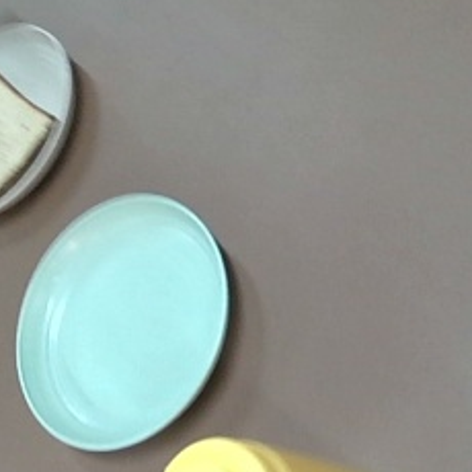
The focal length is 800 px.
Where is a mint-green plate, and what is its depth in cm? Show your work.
Location: (124, 306)
Edge pixels: (80, 449), (164, 197)
Size in the image = sqrt((164 - 80)^2 + (449 - 197)^2) = 266 px
True size ≈ 20.0 cm
Distance = focal length * true size / size in the image = 800 * 20.0 / 266 = 60.2 cm
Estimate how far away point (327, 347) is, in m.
0.529
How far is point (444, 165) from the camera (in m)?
0.521
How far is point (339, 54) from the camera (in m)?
0.589
